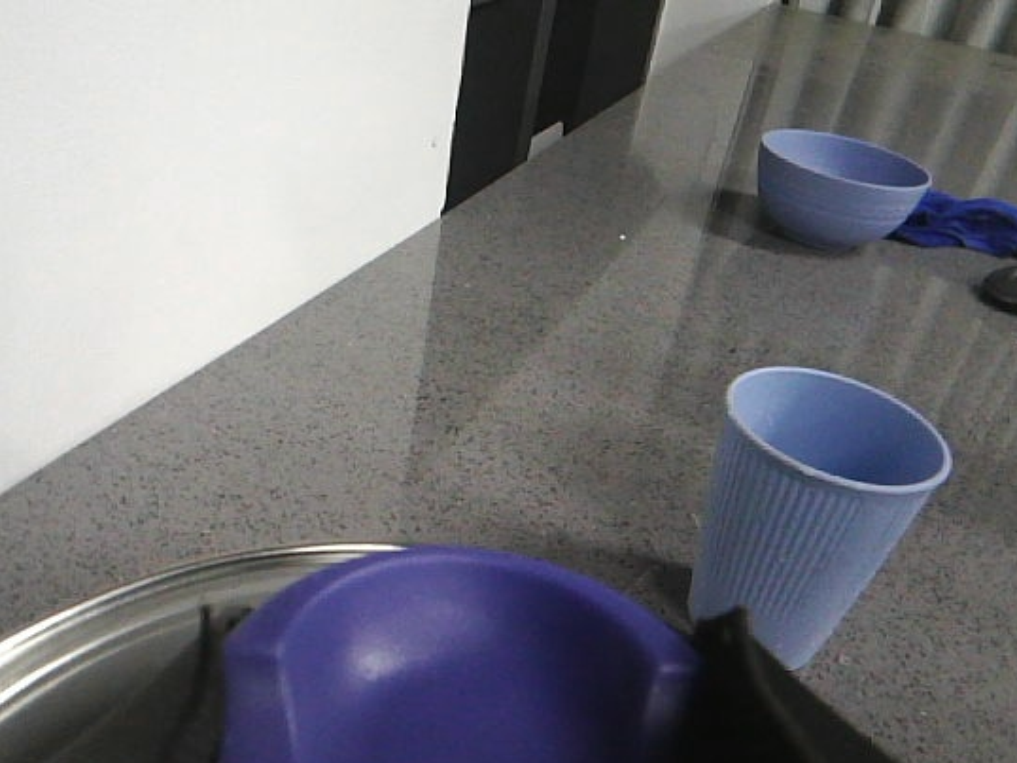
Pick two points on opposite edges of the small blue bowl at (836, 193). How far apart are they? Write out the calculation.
Real span ≈ 12.9 cm
Edge pixels: (759, 175), (911, 211)
Span in pixels = √((911 - 759)² + (211 - 175)²) = 156 px
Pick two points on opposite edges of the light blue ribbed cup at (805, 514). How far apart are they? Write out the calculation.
Real span ≈ 7.0 cm
Edge pixels: (716, 468), (887, 556)
Span in pixels = √((887 - 716)² + (556 - 468)²) = 192 px
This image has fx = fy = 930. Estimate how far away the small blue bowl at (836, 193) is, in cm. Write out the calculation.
Depth = focal length × real span / span in pixels = 930 × 12.9 / 156 = 76.9 cm
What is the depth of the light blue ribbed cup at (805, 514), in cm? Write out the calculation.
Depth = focal length × real span / span in pixels = 930 × 7.0 / 192 = 33.9 cm
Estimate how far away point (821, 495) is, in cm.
32.5
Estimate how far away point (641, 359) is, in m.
0.608
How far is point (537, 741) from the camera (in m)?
0.113
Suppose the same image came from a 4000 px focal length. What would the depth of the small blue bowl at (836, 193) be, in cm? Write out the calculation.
Depth = focal length × real span / span in pixels = 4000 × 12.9 / 156 = 330.8 cm
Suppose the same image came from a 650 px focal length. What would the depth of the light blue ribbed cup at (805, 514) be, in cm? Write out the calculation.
Depth = focal length × real span / span in pixels = 650 × 7.0 / 192 = 23.7 cm
